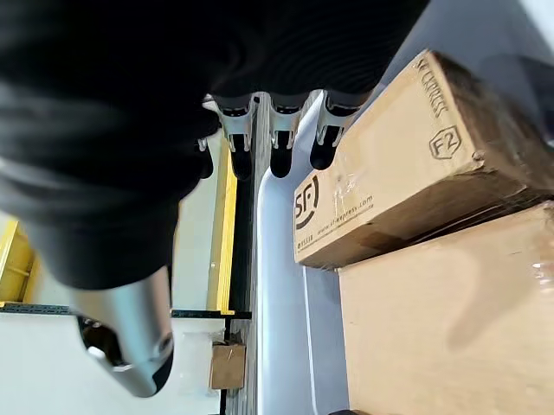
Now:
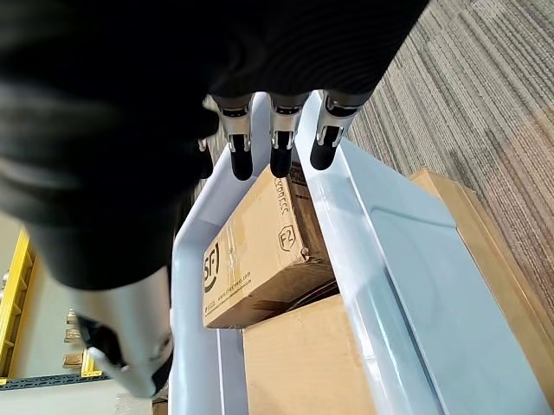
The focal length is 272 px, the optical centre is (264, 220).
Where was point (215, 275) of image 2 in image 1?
[313, 209]
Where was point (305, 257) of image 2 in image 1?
[479, 162]
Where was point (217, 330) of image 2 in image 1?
[304, 271]
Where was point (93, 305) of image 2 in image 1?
on the gripper
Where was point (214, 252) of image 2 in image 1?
[310, 186]
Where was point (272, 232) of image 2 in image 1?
[416, 141]
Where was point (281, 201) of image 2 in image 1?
[436, 99]
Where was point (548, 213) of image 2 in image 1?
out of view
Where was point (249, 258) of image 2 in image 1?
[371, 180]
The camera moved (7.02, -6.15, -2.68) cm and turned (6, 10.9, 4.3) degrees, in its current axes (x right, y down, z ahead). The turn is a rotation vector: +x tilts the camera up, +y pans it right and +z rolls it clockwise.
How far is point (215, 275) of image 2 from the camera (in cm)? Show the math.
Match in image 1: (313, 209)
Lens distortion: small
With the camera's turn undone = (313, 209) rotated by (-6, -10.9, -4.3) degrees = (261, 236)
Parallax in x = 261 − 215 = 46 px
Pixels from centre = 261 − 264 = -3 px
Depth = (focal length × move right − pixels from centre × move ahead) / parallax = (272 × 7.02 − (-3) × (-2.68)) / 46 = (1909.44 − 8.04) / 46 = 1901.4 / 46 = 41.3 cm
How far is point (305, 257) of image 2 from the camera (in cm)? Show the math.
Match in image 1: (479, 162)
Lens distortion: small
With the camera's turn undone = (479, 162) rotated by (-6, -10.9, -4.3) degrees = (399, 184)
Parallax in x = 399 − 305 = 94 px
Pixels from centre = 399 − 264 = 135 px
Depth = (focal length × move right − pixels from centre × move ahead) / parallax = (272 × 7.02 − 135 × (-2.68)) / 94 = (1909.44 − (-361.8)) / 94 = 2271.24 / 94 = 24.2 cm
